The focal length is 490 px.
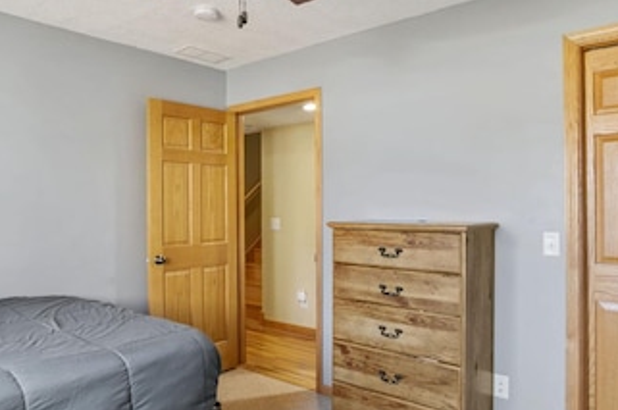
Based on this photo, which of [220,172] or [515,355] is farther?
[220,172]

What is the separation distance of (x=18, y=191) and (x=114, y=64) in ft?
3.49

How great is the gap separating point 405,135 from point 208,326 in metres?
1.98

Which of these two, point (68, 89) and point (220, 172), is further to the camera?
point (220, 172)

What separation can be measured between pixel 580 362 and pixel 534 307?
315 millimetres

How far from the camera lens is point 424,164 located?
2.99 metres

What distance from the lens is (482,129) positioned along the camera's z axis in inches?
110

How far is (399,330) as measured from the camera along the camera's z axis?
260 cm

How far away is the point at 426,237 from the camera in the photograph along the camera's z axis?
2519 mm

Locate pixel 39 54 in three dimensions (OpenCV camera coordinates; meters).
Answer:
(-1.64, -0.91, 2.85)

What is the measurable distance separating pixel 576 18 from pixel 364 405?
2.21m

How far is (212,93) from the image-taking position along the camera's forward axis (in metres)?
3.87

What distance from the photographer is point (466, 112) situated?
2.83m

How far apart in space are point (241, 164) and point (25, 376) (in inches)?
107

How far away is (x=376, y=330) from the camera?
8.80 ft

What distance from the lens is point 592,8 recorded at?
2.50 m

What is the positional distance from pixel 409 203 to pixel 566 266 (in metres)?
0.88

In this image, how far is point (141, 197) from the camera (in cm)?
336

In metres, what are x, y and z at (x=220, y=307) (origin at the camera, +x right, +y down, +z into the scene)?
(-0.70, 0.79, 3.76)

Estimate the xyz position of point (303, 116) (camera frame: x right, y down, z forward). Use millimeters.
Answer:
(-83, -858, 4807)

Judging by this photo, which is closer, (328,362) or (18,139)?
(18,139)

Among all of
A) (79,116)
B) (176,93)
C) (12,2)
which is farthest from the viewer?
(176,93)

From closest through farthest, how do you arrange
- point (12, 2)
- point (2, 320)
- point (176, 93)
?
point (2, 320), point (12, 2), point (176, 93)
